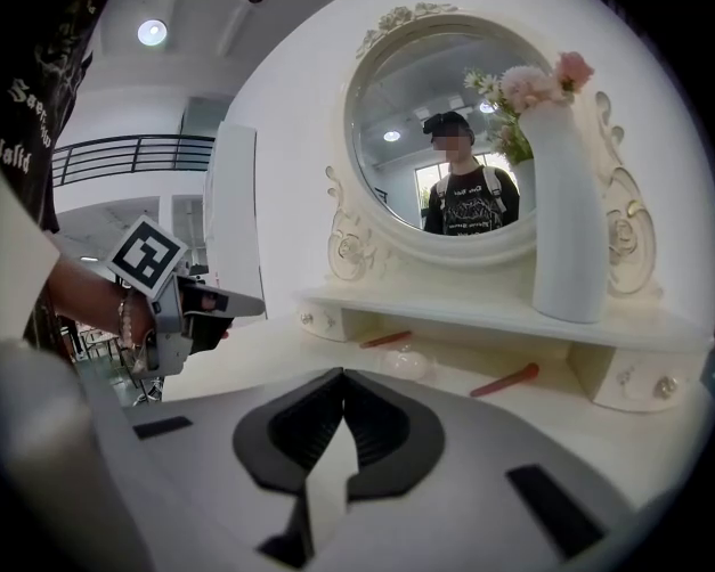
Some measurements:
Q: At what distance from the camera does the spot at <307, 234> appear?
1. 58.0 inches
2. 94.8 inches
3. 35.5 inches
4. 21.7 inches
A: 4.
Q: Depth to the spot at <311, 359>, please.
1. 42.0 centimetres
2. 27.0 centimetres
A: 2.
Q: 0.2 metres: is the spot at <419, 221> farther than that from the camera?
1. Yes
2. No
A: 1.
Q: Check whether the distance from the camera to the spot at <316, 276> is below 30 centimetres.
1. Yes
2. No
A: 2.
